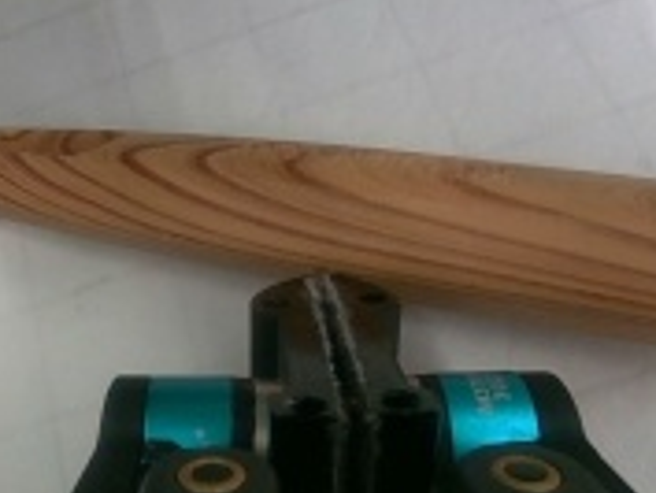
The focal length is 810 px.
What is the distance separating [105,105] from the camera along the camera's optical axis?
0.143 m

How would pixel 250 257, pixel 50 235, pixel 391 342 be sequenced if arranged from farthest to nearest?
pixel 50 235
pixel 250 257
pixel 391 342

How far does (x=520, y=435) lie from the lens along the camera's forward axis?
0.251ft

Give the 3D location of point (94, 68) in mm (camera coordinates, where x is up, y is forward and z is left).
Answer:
(33, 147, 43)

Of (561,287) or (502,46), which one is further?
(502,46)

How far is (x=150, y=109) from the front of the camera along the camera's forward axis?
14.1 centimetres

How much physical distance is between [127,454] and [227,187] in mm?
45

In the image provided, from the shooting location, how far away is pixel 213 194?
0.357 feet

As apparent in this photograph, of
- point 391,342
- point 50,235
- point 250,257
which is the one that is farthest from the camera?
point 50,235

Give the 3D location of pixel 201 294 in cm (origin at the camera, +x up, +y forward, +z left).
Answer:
(-0.8, 12.3, 2.0)

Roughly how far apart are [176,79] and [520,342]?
0.244 feet

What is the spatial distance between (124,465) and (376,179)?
1.98 inches

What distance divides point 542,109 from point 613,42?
1.6 cm

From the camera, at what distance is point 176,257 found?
0.416 feet

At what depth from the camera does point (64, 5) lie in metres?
0.155

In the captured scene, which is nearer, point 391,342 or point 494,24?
point 391,342

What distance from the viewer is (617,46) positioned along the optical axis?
135 millimetres

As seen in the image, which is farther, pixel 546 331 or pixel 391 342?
pixel 546 331

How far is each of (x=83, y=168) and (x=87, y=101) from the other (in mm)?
33

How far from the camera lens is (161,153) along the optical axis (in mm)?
113

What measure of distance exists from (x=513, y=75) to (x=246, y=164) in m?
0.050

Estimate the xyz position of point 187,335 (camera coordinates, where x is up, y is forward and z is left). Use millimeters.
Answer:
(-14, 120, 22)

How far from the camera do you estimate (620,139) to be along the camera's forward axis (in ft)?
0.417
